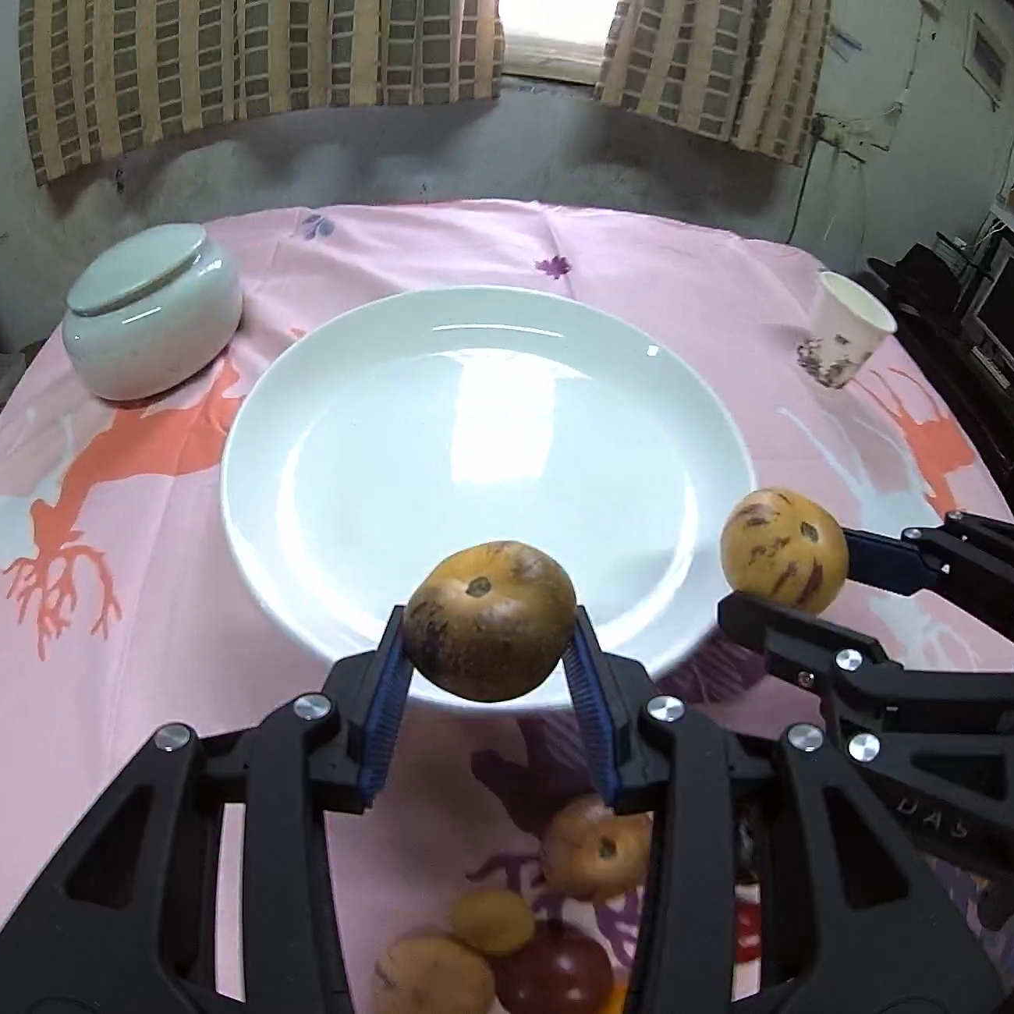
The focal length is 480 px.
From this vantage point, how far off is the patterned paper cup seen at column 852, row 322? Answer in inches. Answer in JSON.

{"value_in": 10.0}

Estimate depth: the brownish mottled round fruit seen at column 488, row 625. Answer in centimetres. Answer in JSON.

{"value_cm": 9.6}

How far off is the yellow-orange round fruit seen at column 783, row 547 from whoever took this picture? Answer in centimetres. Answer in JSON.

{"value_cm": 11.8}

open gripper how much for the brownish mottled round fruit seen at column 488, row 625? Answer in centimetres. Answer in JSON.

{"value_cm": 3.5}

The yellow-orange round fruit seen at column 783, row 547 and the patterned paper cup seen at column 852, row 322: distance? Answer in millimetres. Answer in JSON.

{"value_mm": 263}

